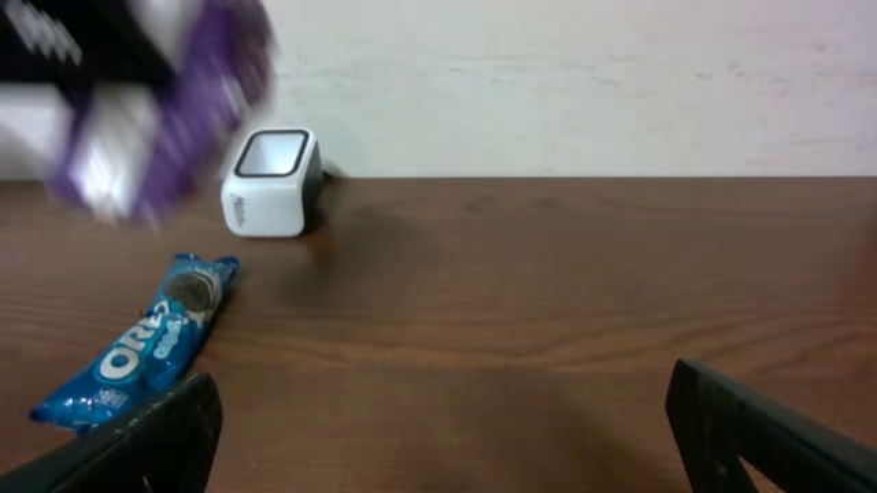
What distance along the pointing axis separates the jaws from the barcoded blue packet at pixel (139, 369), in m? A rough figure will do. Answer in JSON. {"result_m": 0.16}
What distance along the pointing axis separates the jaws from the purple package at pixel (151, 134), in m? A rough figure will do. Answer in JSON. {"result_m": 0.14}
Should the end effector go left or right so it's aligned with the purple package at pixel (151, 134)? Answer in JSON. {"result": "left"}
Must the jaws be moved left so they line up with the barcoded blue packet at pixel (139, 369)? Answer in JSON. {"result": true}
